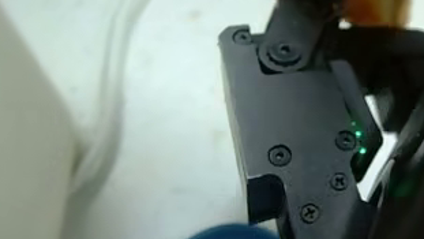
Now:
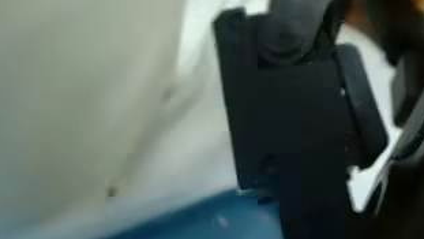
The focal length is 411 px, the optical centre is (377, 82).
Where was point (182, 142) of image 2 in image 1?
[120, 205]
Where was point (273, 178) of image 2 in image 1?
on the gripper
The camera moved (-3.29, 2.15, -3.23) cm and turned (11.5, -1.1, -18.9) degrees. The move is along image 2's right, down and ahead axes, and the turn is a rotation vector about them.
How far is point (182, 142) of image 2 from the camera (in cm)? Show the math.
Same point in image 1: (120, 205)
Lens distortion: small
With the camera's turn undone = (120, 205) rotated by (-11.5, 1.1, 18.9) degrees = (75, 201)
Parallax in x = 75 - 182 = -107 px
Pixels from centre = 75 - 377 = -302 px
Depth = (focal length · move right - pixels from centre · move ahead) / parallax = (411 · (-3.29) - (-302) · (-3.23)) / (-107) = (-1352.19 - 975.46) / (-107) = -2327.65 / (-107) = 21.8 cm
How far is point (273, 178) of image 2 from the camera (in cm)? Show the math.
Same point in image 1: it moves with the camera, so can't triangulate
Estimated depth ≈ 7.2 cm
